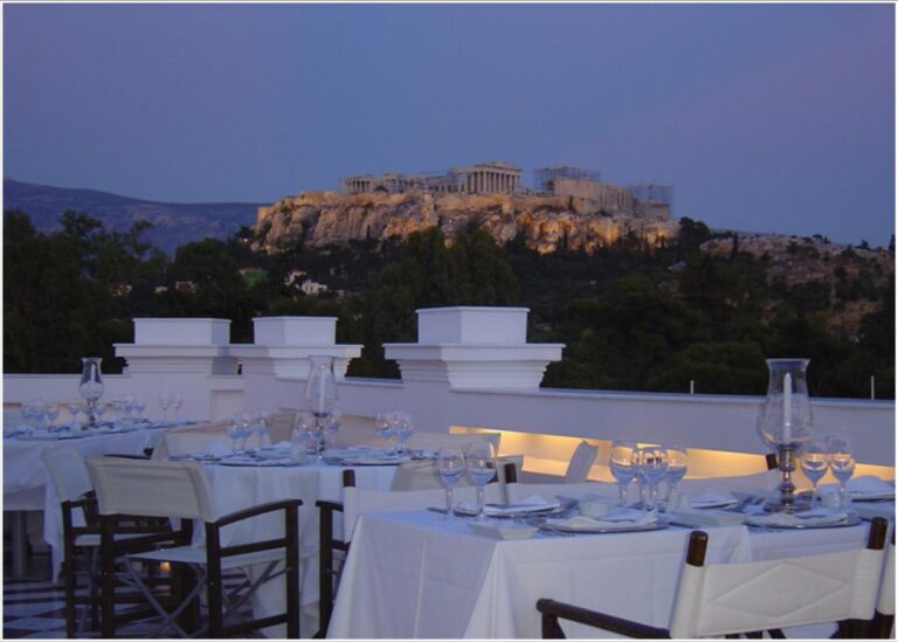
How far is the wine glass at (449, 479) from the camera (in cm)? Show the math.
Opposite edges: (450, 450), (450, 516)
Real size ≈ 16.4 cm
Size in the image = 516 − 450 = 66 px
Focal length ≈ 1300 px
Depth = focal length × real size / size in the image = 1300 × 16.4 / 66 = 323.0 cm
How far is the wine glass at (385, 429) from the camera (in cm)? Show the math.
Opposite edges: (384, 412), (387, 446)
Real size ≈ 14.1 cm
Size in the image = √((387 − 384)² + (446 − 412)²) = 34 px
Depth = focal length × real size / size in the image = 1300 × 14.1 / 34 = 539.1 cm
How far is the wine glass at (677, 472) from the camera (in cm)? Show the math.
Opposite edges: (671, 447), (668, 505)
Real size ≈ 14.9 cm
Size in the image = √((671 − 668)² + (505 − 447)²) = 58 px
Depth = focal length × real size / size in the image = 1300 × 14.9 / 58 = 334.0 cm
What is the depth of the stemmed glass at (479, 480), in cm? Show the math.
Opposite edges: (475, 442), (485, 517)
Real size ≈ 19.2 cm
Size in the image = √((485 − 475)² + (517 − 442)²) = 76 px
Depth = focal length × real size / size in the image = 1300 × 19.2 / 76 = 328.4 cm
